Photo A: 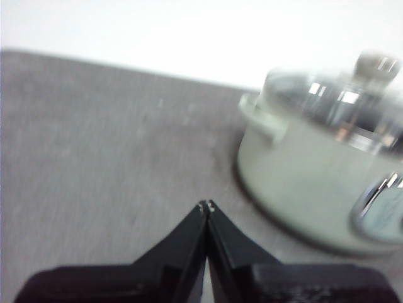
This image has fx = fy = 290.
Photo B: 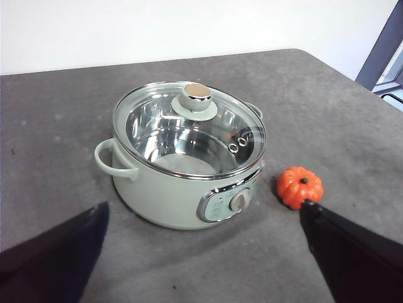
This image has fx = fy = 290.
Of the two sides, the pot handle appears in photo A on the right.
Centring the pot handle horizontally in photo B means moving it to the right.
